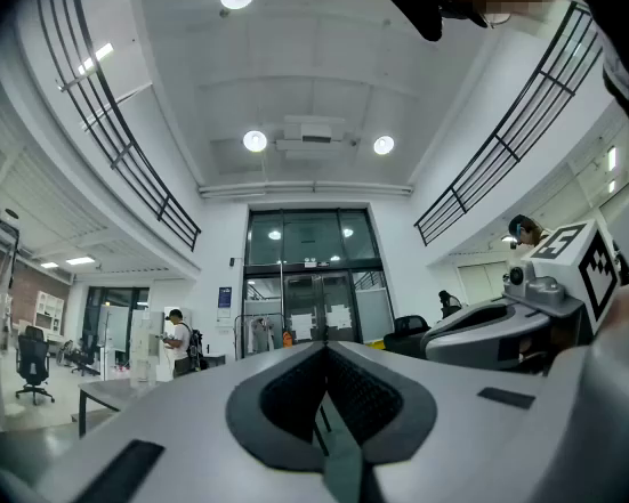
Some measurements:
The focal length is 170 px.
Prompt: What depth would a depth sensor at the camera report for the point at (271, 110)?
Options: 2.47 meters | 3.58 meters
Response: 3.58 meters

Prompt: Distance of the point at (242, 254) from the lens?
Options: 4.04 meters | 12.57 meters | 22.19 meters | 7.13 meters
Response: 4.04 meters

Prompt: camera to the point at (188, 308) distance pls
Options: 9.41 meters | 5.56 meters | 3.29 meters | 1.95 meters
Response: 3.29 meters

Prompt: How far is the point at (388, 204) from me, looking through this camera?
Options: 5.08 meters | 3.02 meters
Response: 5.08 meters

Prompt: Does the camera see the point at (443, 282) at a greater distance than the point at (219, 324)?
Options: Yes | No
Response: Yes

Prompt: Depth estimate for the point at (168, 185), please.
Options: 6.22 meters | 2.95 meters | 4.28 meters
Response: 2.95 meters

